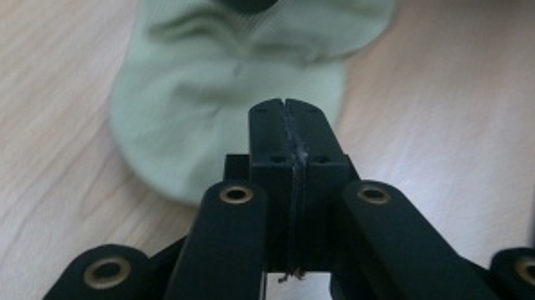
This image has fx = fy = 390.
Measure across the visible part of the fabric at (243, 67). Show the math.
Physical size ≈ 8.0 cm
Edge pixels: (131, 39), (341, 93)
Apparent size = √((341 − 131)² + (93 − 39)²) = 217 px
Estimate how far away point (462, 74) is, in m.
0.158
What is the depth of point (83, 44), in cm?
14.2
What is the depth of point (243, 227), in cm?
6.2
